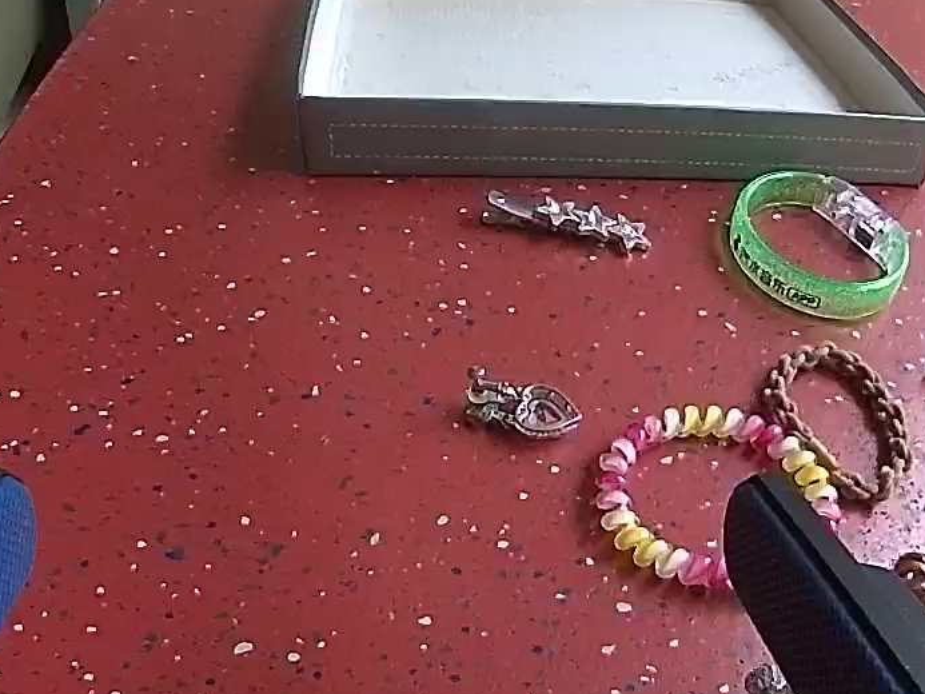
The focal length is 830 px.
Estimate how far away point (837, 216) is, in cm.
29.8
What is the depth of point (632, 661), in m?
0.174
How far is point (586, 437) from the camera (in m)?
0.229
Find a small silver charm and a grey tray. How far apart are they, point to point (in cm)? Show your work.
Small silver charm: pixel (533, 411), depth ≈ 23.2 cm
Grey tray: pixel (450, 50), depth ≈ 41.5 cm
Gap across the image ≈ 14.6 cm
Depth gap = 41.5 − 23.2 = 18.3 cm
Distance = √(gap across the image² + depth gap²) = √(14.6² + 18.3²) = 23.4 cm
